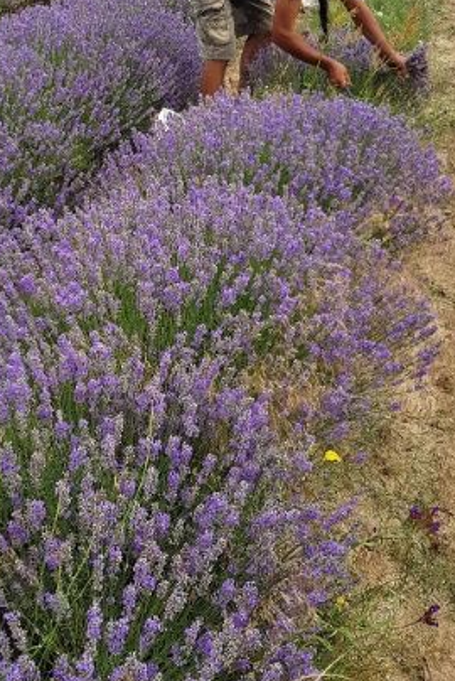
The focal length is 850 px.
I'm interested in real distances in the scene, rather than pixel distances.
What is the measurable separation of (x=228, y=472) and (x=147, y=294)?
48cm

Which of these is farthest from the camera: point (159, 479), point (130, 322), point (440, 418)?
point (440, 418)

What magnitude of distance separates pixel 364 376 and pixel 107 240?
80 cm

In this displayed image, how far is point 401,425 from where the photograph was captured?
2.98m

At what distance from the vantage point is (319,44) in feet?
15.8

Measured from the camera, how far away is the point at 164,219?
247 cm

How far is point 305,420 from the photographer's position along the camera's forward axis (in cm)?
205

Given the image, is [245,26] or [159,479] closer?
[159,479]

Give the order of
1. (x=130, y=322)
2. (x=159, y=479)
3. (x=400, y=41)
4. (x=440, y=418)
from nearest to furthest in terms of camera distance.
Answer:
(x=159, y=479), (x=130, y=322), (x=440, y=418), (x=400, y=41)

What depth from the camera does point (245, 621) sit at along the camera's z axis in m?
1.55

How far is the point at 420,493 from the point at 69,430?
1.34 meters

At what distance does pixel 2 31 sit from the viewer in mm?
4316

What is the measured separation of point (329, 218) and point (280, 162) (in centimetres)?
41

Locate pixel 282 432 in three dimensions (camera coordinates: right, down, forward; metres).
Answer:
(0.13, 0.22, 2.13)

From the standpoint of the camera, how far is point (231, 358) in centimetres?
209

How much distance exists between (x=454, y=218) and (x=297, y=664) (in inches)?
130

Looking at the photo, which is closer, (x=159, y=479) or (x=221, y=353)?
(x=159, y=479)

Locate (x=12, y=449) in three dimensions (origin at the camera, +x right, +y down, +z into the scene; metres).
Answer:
(-0.42, 0.21, 1.69)

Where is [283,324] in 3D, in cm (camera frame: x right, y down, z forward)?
(15, -4, 223)

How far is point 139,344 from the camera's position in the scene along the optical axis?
1.98 m

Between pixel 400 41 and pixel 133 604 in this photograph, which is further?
pixel 400 41

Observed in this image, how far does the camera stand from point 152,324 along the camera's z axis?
6.58ft

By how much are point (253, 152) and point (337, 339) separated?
1.15 meters
